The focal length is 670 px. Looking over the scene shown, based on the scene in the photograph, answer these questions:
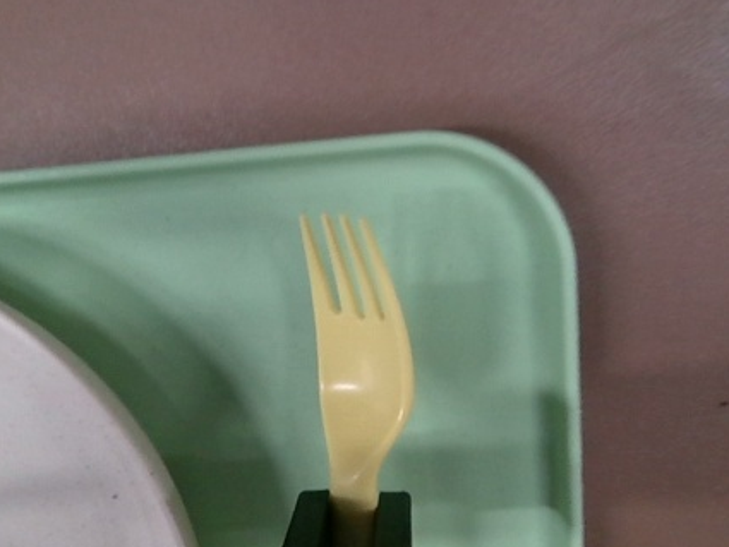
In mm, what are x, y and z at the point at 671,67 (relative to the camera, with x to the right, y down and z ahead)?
(72, -48, 152)

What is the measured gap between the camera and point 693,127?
0.503ft

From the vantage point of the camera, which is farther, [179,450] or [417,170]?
[179,450]

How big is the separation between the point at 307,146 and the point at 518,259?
2.32 inches

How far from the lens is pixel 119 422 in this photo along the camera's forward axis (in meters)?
0.176

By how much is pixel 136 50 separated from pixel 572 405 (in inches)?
5.57

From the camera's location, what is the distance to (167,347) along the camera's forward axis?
186 millimetres

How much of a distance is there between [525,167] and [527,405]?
6.2cm

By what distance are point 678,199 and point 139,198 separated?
13.7 centimetres

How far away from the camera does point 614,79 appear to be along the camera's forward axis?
0.506 feet

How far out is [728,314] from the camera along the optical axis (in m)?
0.161

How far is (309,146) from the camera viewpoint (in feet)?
0.532

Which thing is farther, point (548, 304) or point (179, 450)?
point (179, 450)

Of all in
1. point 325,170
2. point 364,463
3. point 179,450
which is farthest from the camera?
point 179,450

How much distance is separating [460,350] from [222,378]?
0.217ft

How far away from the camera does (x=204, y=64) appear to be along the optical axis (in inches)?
6.72

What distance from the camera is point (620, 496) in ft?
0.576

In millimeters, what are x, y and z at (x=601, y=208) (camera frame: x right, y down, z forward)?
(58, -16, 161)

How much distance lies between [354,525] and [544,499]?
0.060 m

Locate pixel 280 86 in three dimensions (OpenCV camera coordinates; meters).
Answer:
(-0.021, -0.047, 0.168)

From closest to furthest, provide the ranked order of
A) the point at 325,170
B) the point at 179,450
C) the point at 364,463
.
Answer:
1. the point at 364,463
2. the point at 325,170
3. the point at 179,450

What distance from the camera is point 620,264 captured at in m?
0.163

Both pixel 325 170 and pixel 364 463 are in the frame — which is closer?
pixel 364 463
